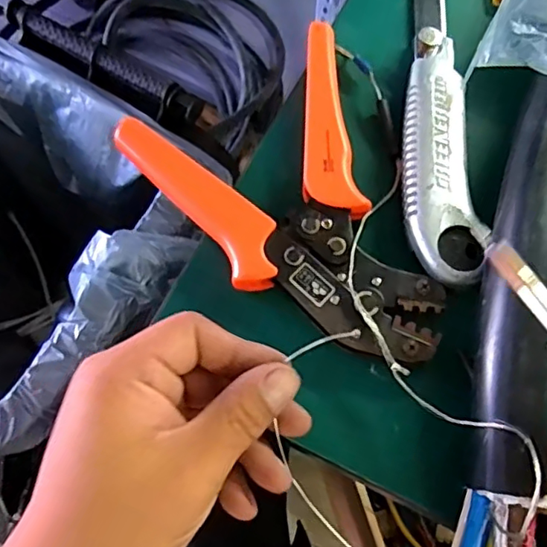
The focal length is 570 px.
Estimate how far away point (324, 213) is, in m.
0.274
